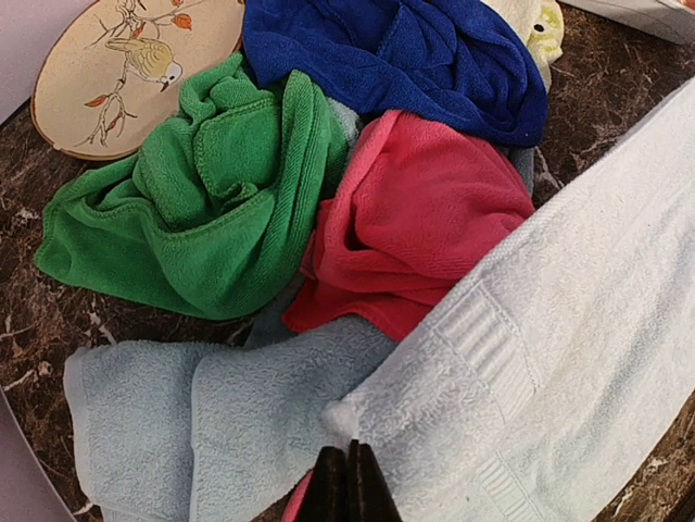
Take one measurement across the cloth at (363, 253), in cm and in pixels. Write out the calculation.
Actual span ≈ 15.8 cm
Opposite edges: (288, 327), (480, 139)
Apparent span = sqrt((480 - 288)^2 + (327 - 139)^2) = 269 px
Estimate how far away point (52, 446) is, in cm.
20.8
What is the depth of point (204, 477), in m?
0.182
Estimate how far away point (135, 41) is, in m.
0.253
